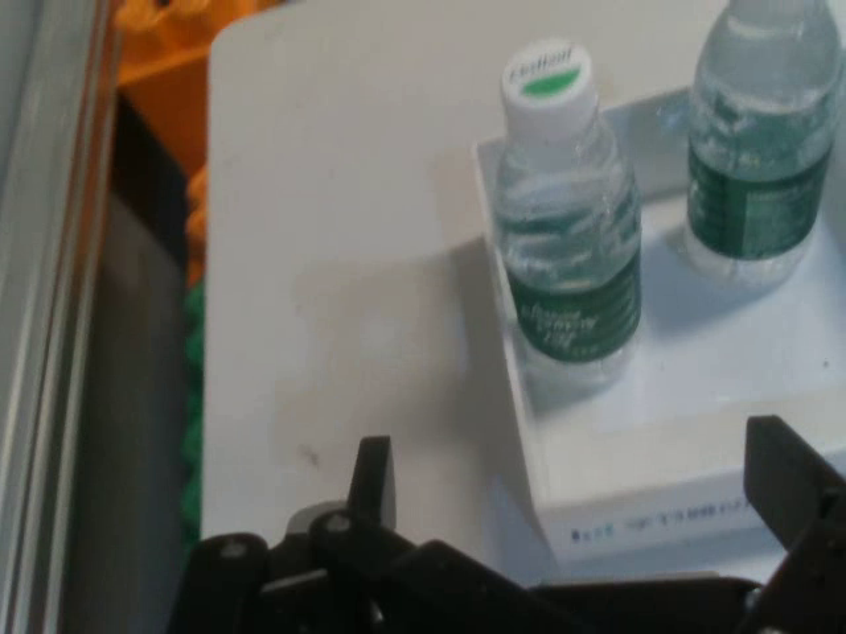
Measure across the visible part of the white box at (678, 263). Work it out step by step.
Physical span ≈ 21.4 cm
Endpoints: (651, 99), (723, 532)
Span in pixels = √((723 − 651)² + (532 − 99)²) = 439 px
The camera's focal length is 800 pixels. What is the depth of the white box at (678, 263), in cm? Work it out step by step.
Depth = focal length × physical span / span in pixels = 800 × 21.4 / 439 = 39.0 cm
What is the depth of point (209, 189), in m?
0.557
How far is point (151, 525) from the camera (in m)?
0.833
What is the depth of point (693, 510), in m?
0.331
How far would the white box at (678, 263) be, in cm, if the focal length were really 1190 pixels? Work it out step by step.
Depth = focal length × physical span / span in pixels = 1190 × 21.4 / 439 = 58.0 cm
